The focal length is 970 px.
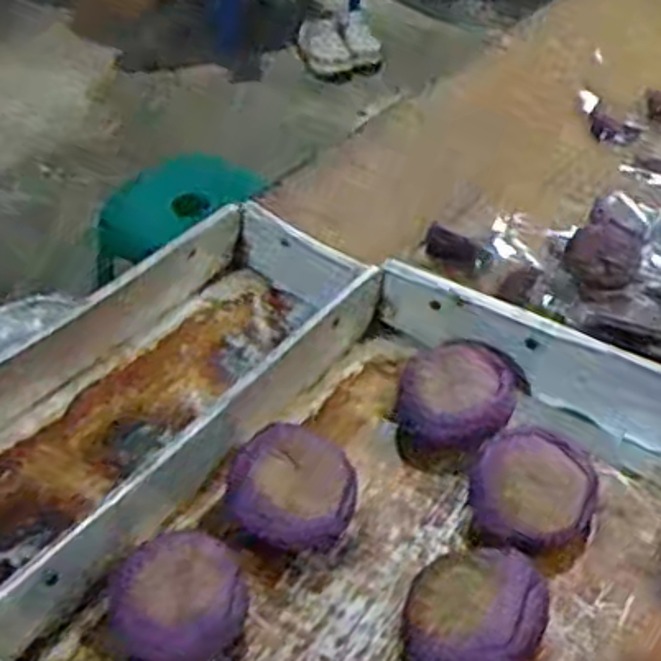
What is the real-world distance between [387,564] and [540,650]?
0.106 m

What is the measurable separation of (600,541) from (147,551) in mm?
281

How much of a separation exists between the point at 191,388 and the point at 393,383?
0.492 feet

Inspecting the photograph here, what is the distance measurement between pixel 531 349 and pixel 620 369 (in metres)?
0.064

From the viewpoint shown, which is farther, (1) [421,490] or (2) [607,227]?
(2) [607,227]

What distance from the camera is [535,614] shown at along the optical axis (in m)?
0.539

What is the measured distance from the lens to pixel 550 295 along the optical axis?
107.8 cm

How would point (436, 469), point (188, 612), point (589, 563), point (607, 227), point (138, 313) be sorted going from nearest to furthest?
point (188, 612)
point (589, 563)
point (436, 469)
point (138, 313)
point (607, 227)

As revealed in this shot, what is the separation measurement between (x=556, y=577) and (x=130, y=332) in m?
0.362

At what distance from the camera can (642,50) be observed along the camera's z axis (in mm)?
1612

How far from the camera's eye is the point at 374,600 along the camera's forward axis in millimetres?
589

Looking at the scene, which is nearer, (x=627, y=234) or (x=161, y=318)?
(x=161, y=318)

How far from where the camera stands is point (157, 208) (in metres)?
1.592

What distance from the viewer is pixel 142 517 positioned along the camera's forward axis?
0.594m

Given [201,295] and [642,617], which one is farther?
[201,295]

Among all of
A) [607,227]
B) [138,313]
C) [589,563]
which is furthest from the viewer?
[607,227]

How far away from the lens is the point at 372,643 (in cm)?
56.8

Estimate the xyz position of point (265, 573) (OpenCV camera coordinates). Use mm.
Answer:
(-41, 153, 617)

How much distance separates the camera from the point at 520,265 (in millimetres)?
1144

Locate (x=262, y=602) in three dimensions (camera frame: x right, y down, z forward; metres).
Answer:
(-0.040, 0.162, 0.583)

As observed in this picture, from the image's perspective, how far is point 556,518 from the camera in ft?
1.974

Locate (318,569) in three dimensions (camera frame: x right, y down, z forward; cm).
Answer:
(-0.7, 14.8, 60.1)

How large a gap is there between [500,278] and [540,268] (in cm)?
5.0
